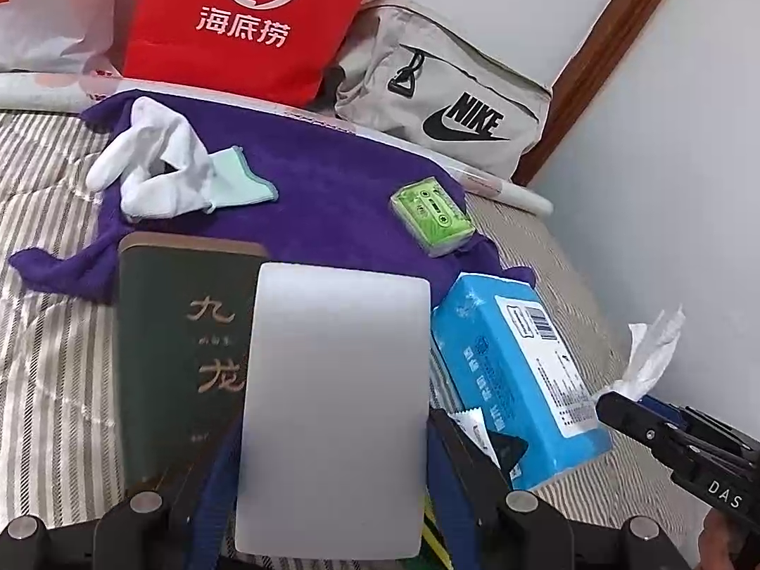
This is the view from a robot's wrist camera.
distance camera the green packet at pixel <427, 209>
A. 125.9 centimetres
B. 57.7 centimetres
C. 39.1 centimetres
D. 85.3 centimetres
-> C
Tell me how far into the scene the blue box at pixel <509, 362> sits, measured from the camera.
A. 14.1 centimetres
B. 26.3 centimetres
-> B
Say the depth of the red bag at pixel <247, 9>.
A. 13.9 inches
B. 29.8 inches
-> A
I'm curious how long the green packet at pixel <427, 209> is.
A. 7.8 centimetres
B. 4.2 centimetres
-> A
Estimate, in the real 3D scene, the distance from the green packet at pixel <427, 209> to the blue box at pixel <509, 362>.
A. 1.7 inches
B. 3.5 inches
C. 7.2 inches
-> C
